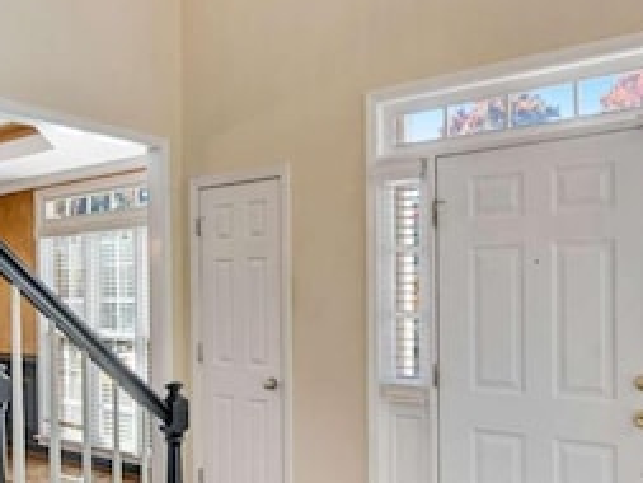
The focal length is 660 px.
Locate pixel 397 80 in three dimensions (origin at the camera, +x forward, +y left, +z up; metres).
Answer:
(3.18, -0.36, 0.75)

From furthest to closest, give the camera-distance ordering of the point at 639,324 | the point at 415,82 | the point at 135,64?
the point at 135,64 → the point at 415,82 → the point at 639,324

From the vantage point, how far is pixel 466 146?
2.97 meters

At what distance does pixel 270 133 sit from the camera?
11.8 ft

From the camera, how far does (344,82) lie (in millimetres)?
3346

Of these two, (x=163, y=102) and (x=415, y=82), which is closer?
(x=415, y=82)

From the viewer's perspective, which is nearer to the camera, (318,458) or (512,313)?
(512,313)

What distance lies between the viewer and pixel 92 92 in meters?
3.48

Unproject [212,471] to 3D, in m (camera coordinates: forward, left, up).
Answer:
(3.76, 0.63, -1.34)

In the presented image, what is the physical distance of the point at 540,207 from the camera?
277cm

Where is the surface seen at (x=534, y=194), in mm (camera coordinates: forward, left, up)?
(2785, -889, 187)

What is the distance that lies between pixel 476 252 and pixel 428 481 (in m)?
1.08

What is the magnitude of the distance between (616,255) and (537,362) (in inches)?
21.2

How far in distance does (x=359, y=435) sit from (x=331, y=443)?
0.17 meters

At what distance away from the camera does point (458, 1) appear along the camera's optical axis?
303 cm

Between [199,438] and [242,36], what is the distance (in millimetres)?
2302

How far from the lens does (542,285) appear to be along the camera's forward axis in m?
2.75

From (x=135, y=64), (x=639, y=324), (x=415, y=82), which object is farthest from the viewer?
(x=135, y=64)

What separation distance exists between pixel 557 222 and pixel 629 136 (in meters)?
0.42

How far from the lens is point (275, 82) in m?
3.59

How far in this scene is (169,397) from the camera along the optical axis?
7.70ft

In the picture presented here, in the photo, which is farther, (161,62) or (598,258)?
(161,62)

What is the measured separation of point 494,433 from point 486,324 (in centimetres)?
47
